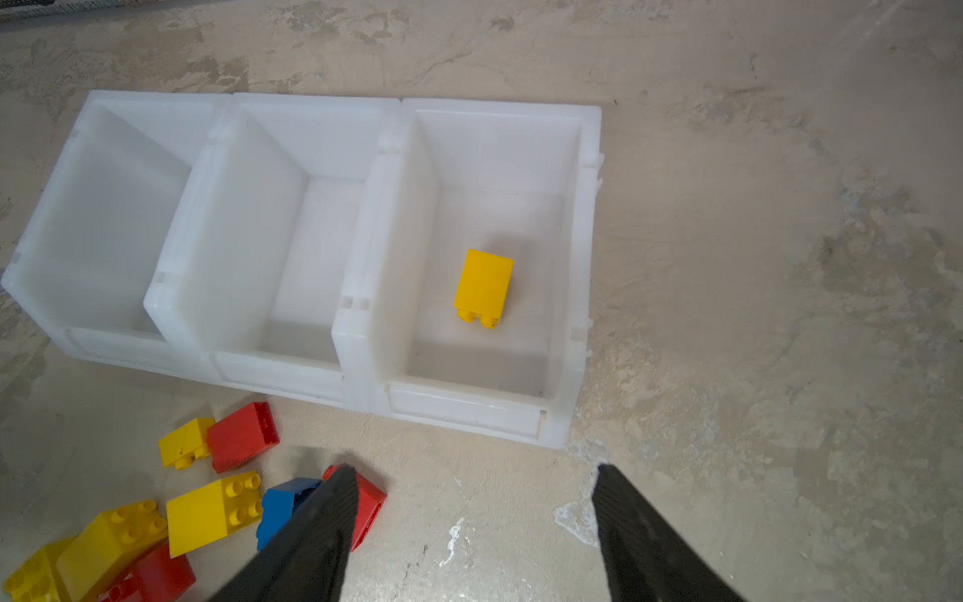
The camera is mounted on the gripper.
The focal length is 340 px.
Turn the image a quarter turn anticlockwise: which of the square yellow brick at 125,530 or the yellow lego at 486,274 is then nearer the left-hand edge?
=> The yellow lego.
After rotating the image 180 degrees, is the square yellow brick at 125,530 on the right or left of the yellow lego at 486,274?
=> Right.
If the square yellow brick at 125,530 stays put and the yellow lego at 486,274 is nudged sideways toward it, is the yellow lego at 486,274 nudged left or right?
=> Left.
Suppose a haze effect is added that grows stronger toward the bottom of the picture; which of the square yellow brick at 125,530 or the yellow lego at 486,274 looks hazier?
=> The square yellow brick.
